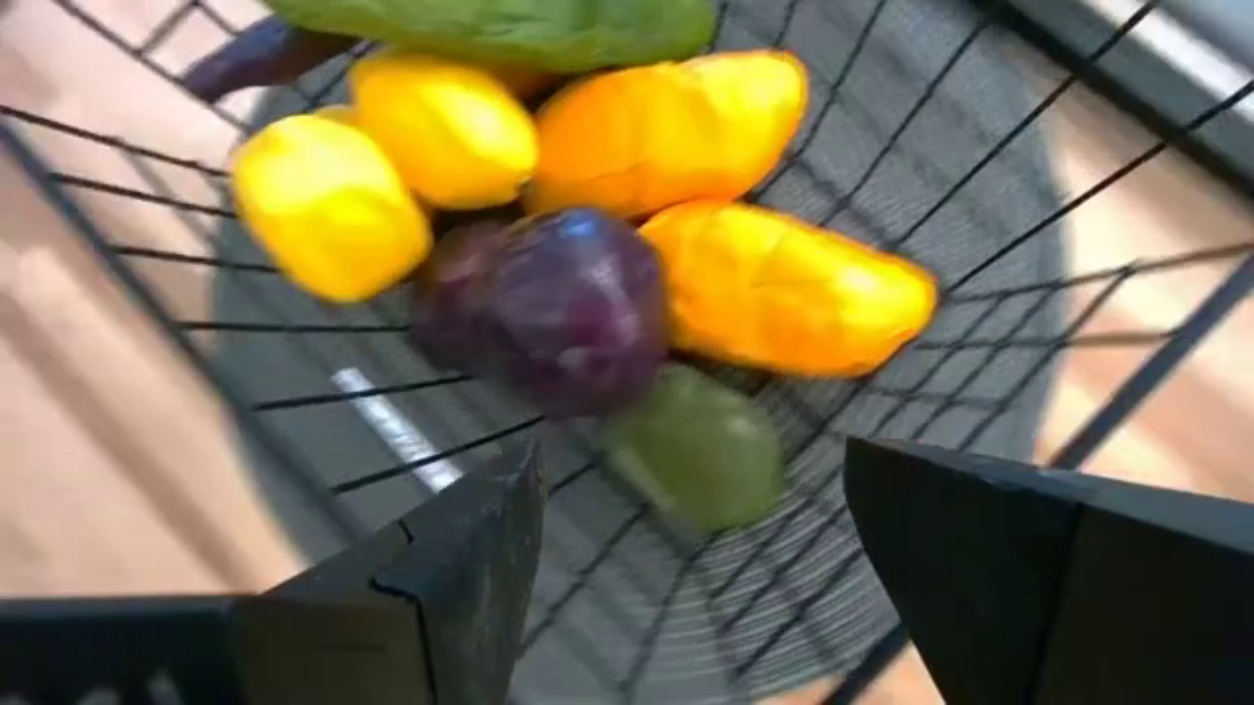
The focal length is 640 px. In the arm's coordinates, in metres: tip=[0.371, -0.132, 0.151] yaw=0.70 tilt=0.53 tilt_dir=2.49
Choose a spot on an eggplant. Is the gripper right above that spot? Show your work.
Eggplant: at (541, 286)
Spot straight below the gripper: (710, 457)
Gap right in the picture ≈ -0.047 m
Gap up in the picture ≈ 0.049 m
Picture right, in the arm's axes = (cos(yaw), sin(yaw)) = (cos(0.70), sin(0.70)) = (0.765, 0.644)
Picture up, in the arm's axes = (-sin(yaw), cos(yaw)) = (-0.644, 0.765)
Move = gap right × picture right + gap up × picture up = -0.047 × (0.765, 0.644) + 0.049 × (-0.644, 0.765) = (-0.068, 0.007) m
Target = tip + move = (0.371, -0.132) + (-0.068, 0.007) = (0.303, -0.125) m
Length of the move = √((-0.068)² + 0.007²) = 0.068 m
Lined up (within 0.02 m)? 0.068 ≥ 0.02, so no
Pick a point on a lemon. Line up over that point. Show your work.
Lemon: at (334, 216)
Spot straight below the gripper: (710, 457)
Gap right in the picture ≈ -0.112 m
Gap up in the picture ≈ 0.072 m
Picture right, in the arm's axes = (cos(yaw), sin(yaw)) = (cos(0.70), sin(0.70)) = (0.765, 0.644)
Picture up, in the arm's axes = (-sin(yaw), cos(yaw)) = (-0.644, 0.765)
Move = gap right × picture right + gap up × picture up = -0.112 × (0.765, 0.644) + 0.072 × (-0.644, 0.765) = (-0.132, -0.017) m
Target = tip + move = (0.371, -0.132) + (-0.132, -0.017) = (0.239, -0.149) m
Length of the move = √((-0.132)² + (-0.017)²) = 0.133 m
Already lined up (within 0.02 m)? 0.133 ≥ 0.02, so no
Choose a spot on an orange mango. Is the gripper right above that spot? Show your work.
Orange mango: at (663, 134)
Spot straight below the gripper: (710, 457)
Gap right in the picture ≈ -0.015 m
Gap up in the picture ≈ 0.112 m
Picture right, in the arm's axes = (cos(yaw), sin(yaw)) = (cos(0.70), sin(0.70)) = (0.765, 0.644)
Picture up, in the arm's axes = (-sin(yaw), cos(yaw)) = (-0.644, 0.765)
Move = gap right × picture right + gap up × picture up = -0.015 × (0.765, 0.644) + 0.112 × (-0.644, 0.765) = (-0.084, 0.076) m
Target = tip + move = (0.371, -0.132) + (-0.084, 0.076) = (0.287, -0.056) m
Length of the move = √((-0.084)² + 0.076²) = 0.113 m
Lined up (within 0.02 m)? 0.113 ≥ 0.02, so no
